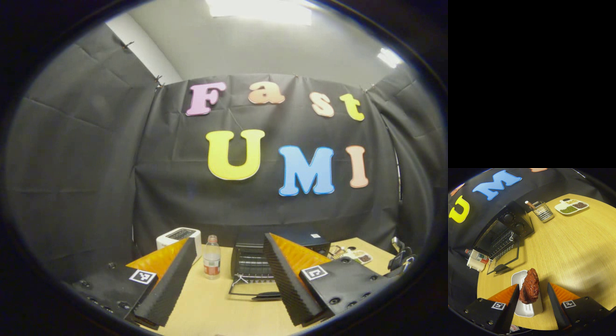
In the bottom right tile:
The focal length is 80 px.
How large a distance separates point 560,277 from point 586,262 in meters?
0.078

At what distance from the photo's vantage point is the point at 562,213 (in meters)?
0.271

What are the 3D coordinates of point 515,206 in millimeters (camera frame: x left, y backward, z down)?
(80, -288, -250)

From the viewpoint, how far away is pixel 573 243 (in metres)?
0.193

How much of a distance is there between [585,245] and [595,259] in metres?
0.053

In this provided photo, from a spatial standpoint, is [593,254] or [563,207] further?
[563,207]

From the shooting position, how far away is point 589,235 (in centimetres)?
16.6

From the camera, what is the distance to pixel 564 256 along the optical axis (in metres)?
0.192

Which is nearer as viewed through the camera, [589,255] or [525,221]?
[589,255]

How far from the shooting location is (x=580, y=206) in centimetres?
21.6

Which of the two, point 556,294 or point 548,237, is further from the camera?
point 548,237

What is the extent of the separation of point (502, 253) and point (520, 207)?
329 mm

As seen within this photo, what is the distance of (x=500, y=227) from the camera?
1.973ft

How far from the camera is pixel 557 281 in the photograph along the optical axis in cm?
16.8

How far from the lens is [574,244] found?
0.189 m

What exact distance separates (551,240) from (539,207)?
0.568 ft

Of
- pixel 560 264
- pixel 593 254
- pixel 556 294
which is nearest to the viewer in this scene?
pixel 556 294

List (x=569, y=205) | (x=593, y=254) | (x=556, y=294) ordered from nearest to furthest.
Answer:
(x=556, y=294), (x=593, y=254), (x=569, y=205)

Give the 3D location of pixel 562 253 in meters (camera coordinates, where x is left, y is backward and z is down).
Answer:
(-0.087, -0.203, 0.003)

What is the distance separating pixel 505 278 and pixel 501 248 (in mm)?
173

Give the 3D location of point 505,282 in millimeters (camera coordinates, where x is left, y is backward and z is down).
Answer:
(117, -293, 152)

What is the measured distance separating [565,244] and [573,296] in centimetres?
17.1

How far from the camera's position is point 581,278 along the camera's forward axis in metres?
0.133
